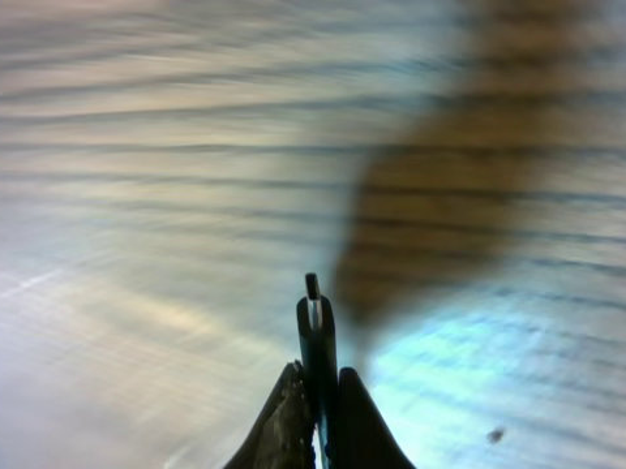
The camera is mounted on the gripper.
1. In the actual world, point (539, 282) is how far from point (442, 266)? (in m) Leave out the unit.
0.019
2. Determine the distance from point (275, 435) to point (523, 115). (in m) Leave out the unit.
0.064
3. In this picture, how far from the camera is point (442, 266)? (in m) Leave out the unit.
0.088
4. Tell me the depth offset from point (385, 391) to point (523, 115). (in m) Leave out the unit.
-0.044
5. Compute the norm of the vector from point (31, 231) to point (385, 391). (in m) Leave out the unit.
0.113
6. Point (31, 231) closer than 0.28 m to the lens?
yes
